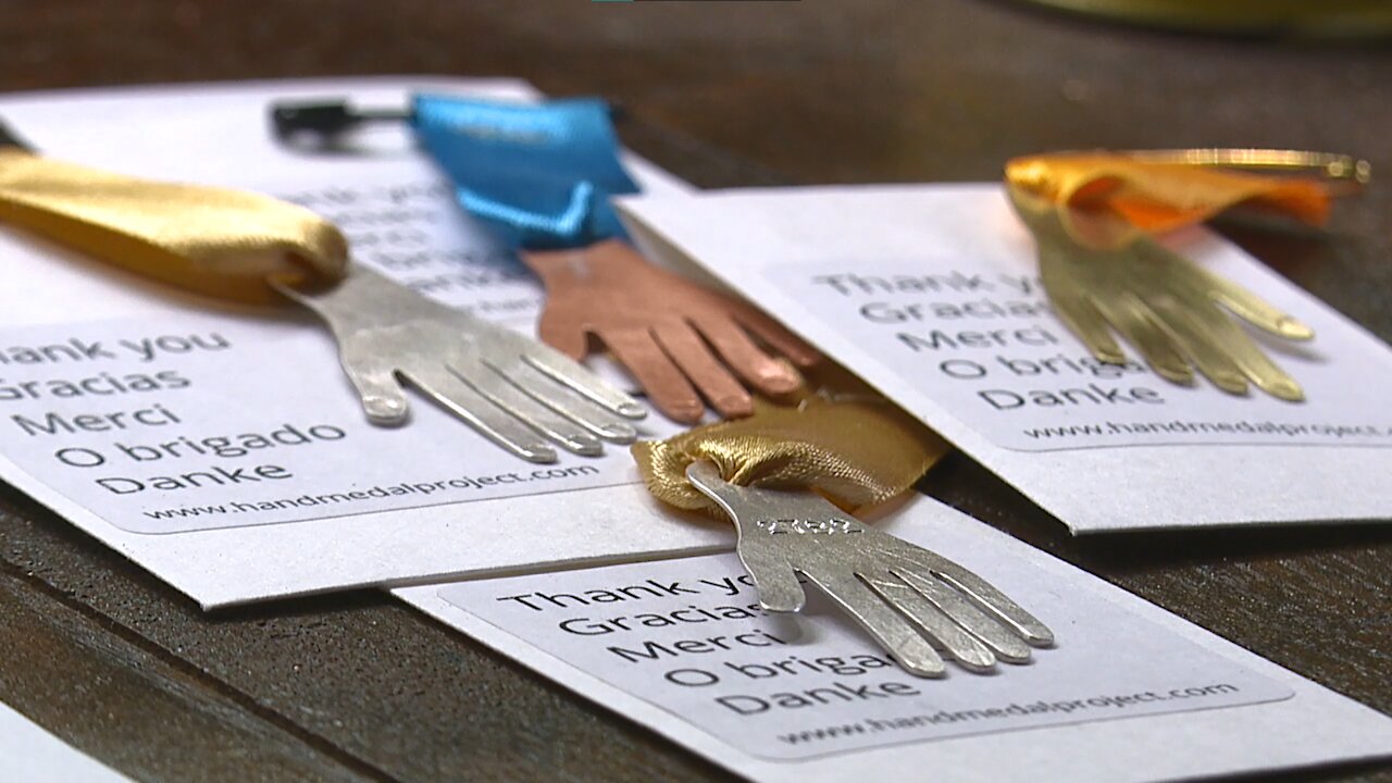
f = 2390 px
What does the gold hand-shaped medal near x=1154, y=276 measure across? Roughly is fine.
I'd estimate 3cm.

Would the blue satin ribbon near x=530, y=168 make it through a 0.99cm-wide passage? (yes/no)
No.

Give me the depth of the copper hand-shaped medal near x=665, y=328. Roughly is fine.
34cm from the camera.

